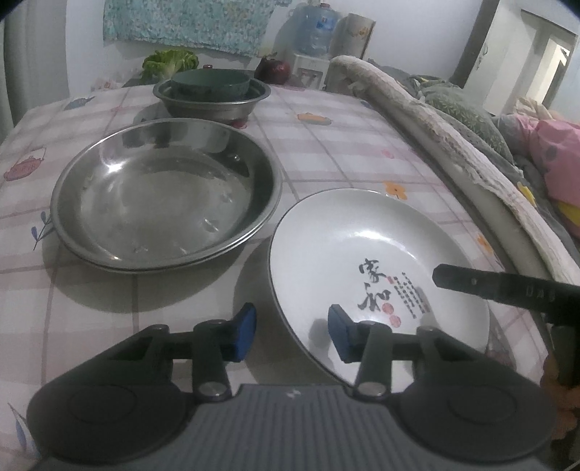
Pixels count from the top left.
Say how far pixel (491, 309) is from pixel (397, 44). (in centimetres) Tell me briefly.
As the crow flies, pixel (491, 309) to pixel (397, 44) is 239.2cm.

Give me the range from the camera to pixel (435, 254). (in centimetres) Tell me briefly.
The distance from the camera to pixel (435, 254) is 21.8cm.

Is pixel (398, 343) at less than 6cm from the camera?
No.

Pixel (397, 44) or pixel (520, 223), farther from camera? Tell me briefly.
Between pixel (397, 44) and pixel (520, 223), the one lying at greater depth is pixel (397, 44).

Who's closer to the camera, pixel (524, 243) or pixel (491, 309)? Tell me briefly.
In the comparison between pixel (524, 243) and pixel (491, 309), the closer to the camera is pixel (491, 309).

